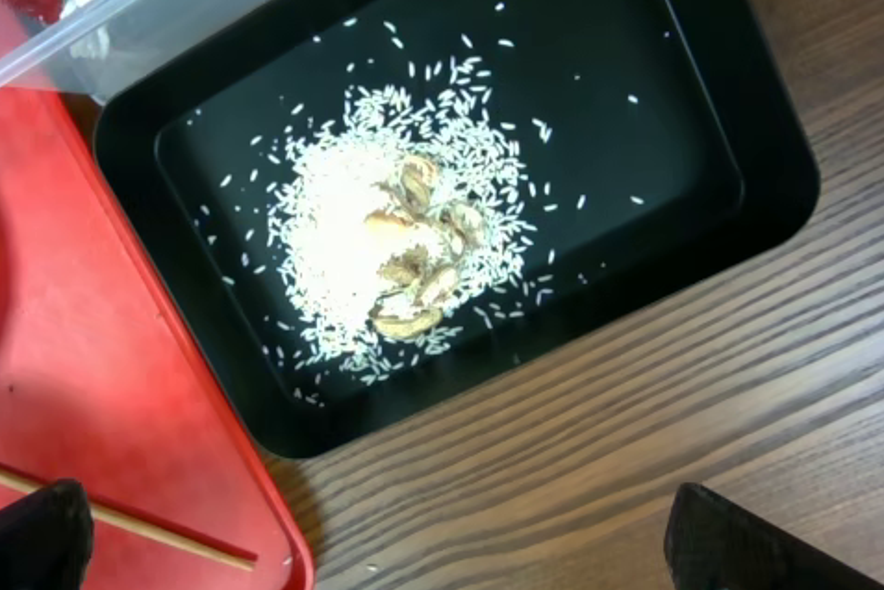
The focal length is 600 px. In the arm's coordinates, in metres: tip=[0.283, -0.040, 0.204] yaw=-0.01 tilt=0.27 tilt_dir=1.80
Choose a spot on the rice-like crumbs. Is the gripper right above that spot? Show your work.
Rice-like crumbs: at (384, 236)
Where the gripper would land: (406, 290)
Offset right in the image ≈ -0.011 m
Offset up in the image ≈ 0.027 m
Image right, in the arm's axes = (cos(yaw), sin(yaw)) = (cos(-0.01), sin(-0.01)) = (1.000, -0.010)
Image up, in the arm's axes = (-sin(yaw), cos(yaw)) = (0.010, 1.000)
Move = offset right × image right + offset up × image up = -0.011 × (1.000, -0.010) + 0.027 × (0.010, 1.000) = (-0.011, 0.027) m
Target = tip + move = (0.283, -0.040) + (-0.011, 0.027) = (0.272, -0.013) m
Distance to move = √((-0.011)² + 0.027²) = 0.029 m
Lined up (within 0.02 m)? 0.029 ≥ 0.02, so no
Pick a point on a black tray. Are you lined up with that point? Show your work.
Black tray: at (681, 125)
Where the gripper would land: (406, 290)
Offset right in the image ≈ 0.125 m
Offset up in the image ≈ 0.079 m
Image right, in the arm's axes = (cos(yaw), sin(yaw)) = (cos(-0.01), sin(-0.01)) = (1.000, -0.010)
Image up, in the arm's axes = (-sin(yaw), cos(yaw)) = (0.010, 1.000)
Move = offset right × image right + offset up × image up = 0.125 × (1.000, -0.010) + 0.079 × (0.010, 1.000) = (0.126, 0.078) m
Target = tip + move = (0.283, -0.040) + (0.126, 0.078) = (0.409, 0.038) m
Distance to move = √(0.126² + 0.078²) = 0.148 m
Lined up (within 0.02 m)? 0.148 ≥ 0.02, so no
